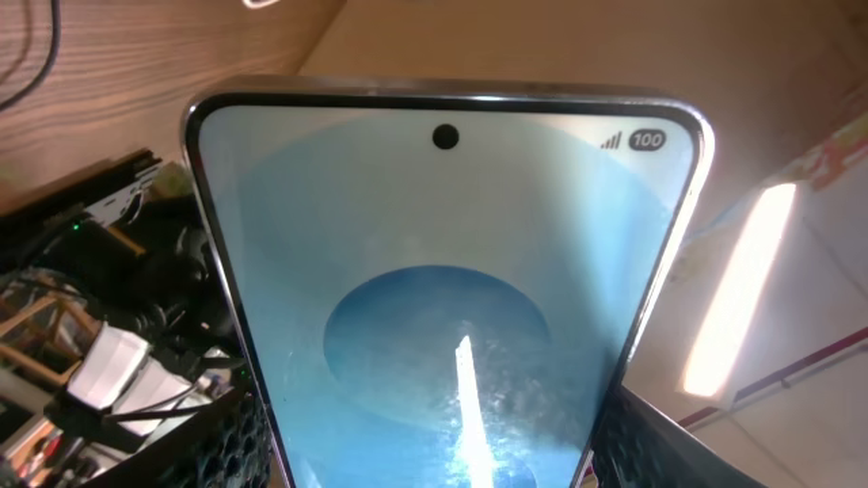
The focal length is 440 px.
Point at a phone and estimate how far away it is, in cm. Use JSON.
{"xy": [448, 217], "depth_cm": 6.5}
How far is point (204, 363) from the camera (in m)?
0.437
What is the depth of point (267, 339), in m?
0.077
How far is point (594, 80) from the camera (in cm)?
74.3
